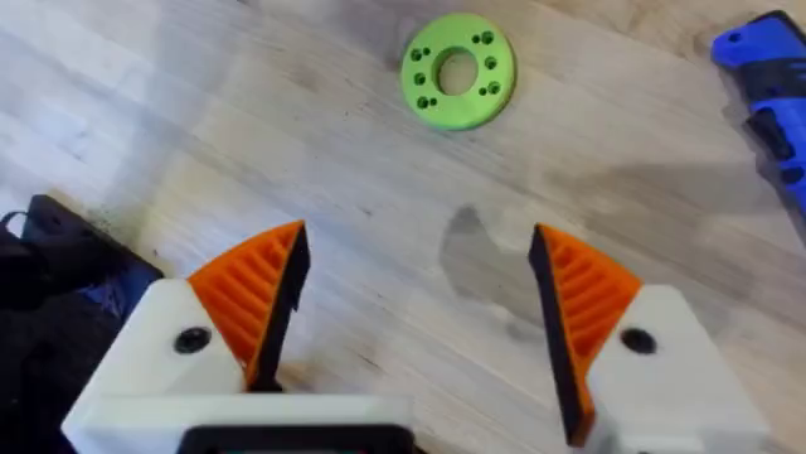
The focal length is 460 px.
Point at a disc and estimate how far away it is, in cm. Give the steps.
Location: (457, 72)
Edges: (418, 113), (500, 31)
Size in pixels = sqrt((500 - 418)^2 + (113 - 31)^2) = 116 px
Actual size: about 8.7 cm
Depth = focal length * actual size / size in pixels = 460 * 8.7 / 116 = 34.5 cm
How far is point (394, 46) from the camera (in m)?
0.399
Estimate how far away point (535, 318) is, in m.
0.371
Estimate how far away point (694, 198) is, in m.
0.331
